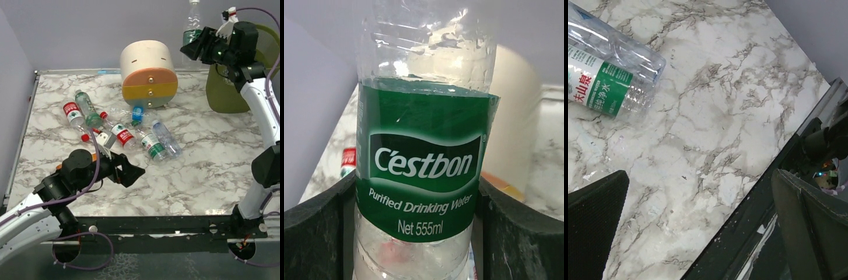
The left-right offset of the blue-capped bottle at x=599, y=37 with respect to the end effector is 15 centimeters left.
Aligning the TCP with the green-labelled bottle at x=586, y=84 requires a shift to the left.
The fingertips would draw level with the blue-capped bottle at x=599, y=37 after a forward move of 26 centimeters.
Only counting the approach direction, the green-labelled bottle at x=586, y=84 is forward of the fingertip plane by 16 centimeters.
